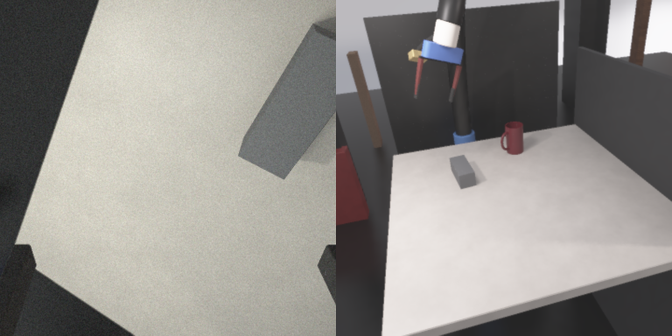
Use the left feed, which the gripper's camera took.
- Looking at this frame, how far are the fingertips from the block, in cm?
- About 23.6 cm
